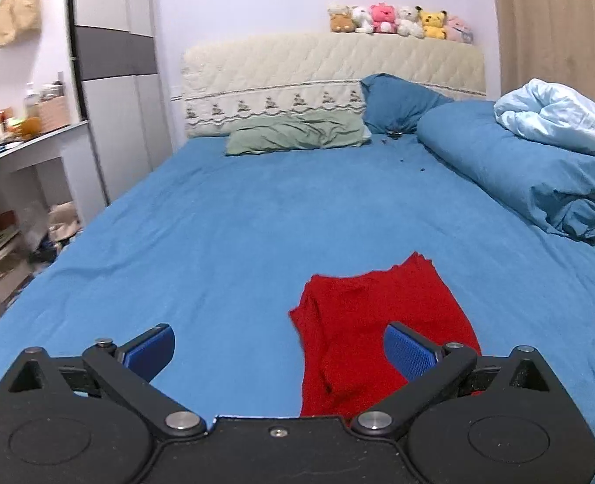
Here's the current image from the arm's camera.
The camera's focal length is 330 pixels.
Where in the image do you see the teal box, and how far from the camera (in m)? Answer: No teal box visible.
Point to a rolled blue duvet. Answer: 523,175
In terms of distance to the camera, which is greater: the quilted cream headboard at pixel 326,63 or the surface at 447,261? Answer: The quilted cream headboard at pixel 326,63.
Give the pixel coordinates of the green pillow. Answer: 295,135
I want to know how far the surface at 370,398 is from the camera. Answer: 0.307 meters.
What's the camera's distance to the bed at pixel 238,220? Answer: 0.770 meters.
